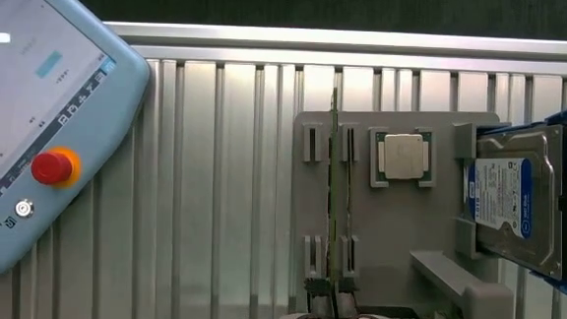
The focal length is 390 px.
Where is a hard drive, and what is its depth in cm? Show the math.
Location: (530, 190)
Edge pixels: (526, 266), (536, 124)
Span in the image = sqrt((536 - 526)**2 + (266 - 124)**2) = 142 px
Actual span ~ 10.3 cm
Distance from the camera = focal length * actual span / span in the image = 390 * 10.3 / 142 = 28.3 cm
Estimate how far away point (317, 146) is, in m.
0.37
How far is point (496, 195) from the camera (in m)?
0.32
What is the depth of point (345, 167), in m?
0.39
